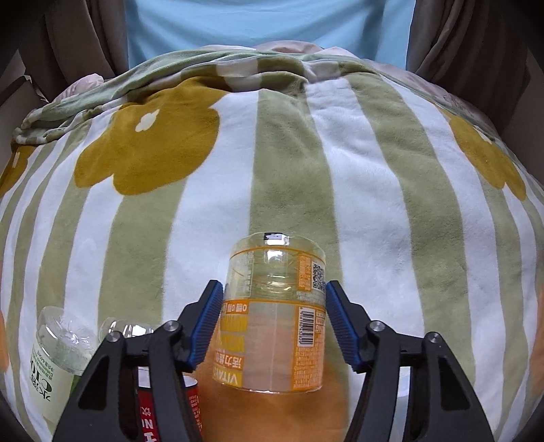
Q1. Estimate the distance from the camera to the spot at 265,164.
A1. Approximately 19.0 cm

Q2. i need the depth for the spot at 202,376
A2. Approximately 11.0 cm

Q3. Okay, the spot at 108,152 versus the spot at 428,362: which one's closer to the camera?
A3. The spot at 428,362

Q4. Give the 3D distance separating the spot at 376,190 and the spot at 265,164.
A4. Approximately 10.6 cm

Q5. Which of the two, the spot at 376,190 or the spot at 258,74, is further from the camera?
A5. The spot at 258,74

